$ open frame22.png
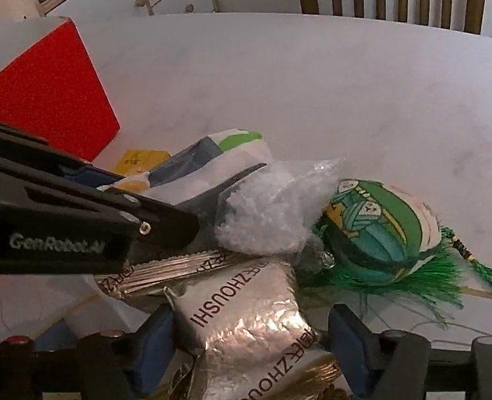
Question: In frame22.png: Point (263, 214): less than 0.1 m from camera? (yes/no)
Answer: No.

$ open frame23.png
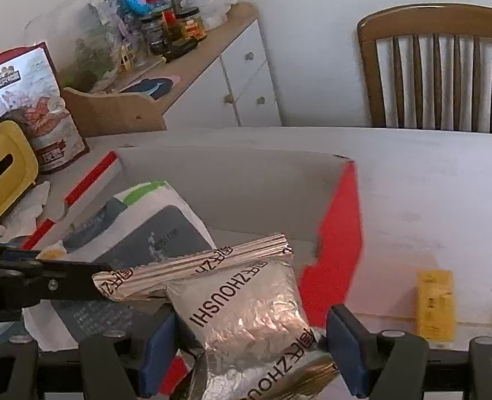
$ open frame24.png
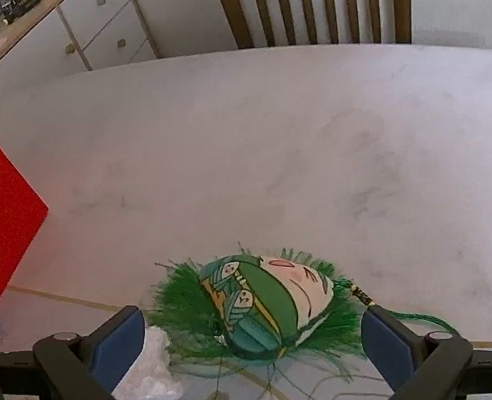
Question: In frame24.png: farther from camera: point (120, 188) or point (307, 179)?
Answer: Point (120, 188).

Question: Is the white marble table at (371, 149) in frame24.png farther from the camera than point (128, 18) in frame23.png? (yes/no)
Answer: No.

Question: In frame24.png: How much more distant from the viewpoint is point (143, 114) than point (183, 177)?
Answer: About 0.078 m.

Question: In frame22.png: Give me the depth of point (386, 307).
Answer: About 0.199 m.

